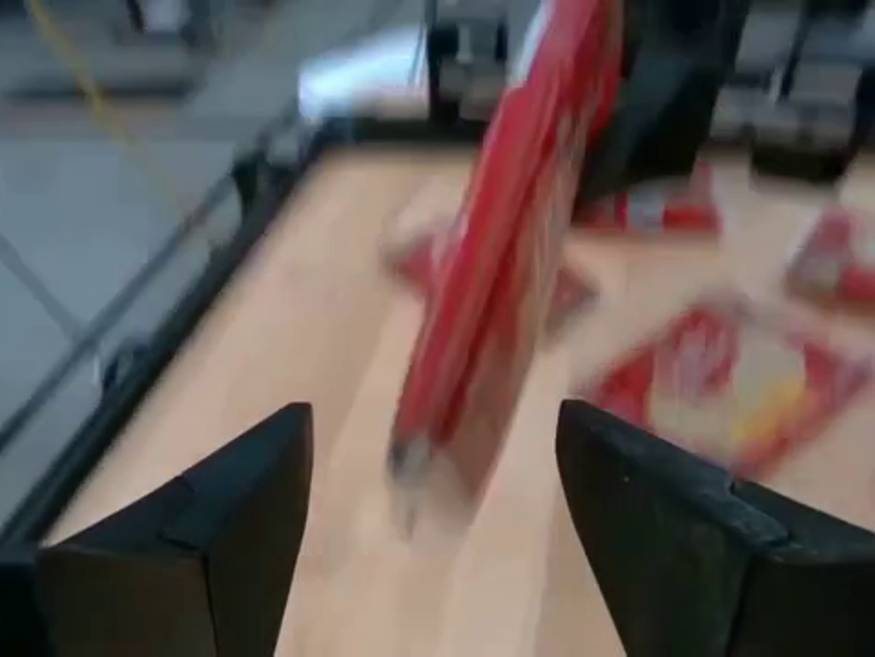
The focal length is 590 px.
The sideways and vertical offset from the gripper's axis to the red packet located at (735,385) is 20.6 centimeters right and 9.9 centimeters down.
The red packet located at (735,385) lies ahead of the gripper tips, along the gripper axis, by 23.5 centimeters.
